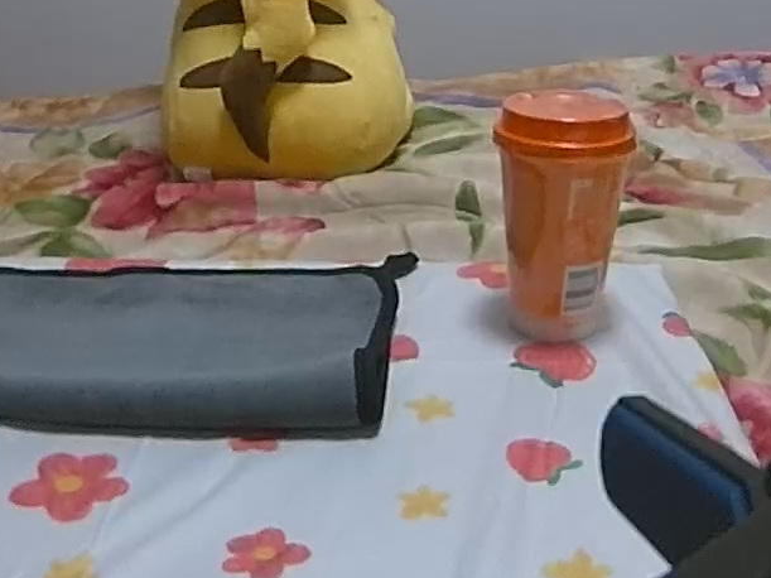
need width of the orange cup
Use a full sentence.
To grasp the orange cup, the gripper must open about 2.6 inches.
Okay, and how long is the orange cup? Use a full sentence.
The estimate for the length of the orange cup is 5.7 inches.
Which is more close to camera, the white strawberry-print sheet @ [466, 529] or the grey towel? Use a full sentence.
Between the white strawberry-print sheet and the grey towel, the lens is nearest to the white strawberry-print sheet.
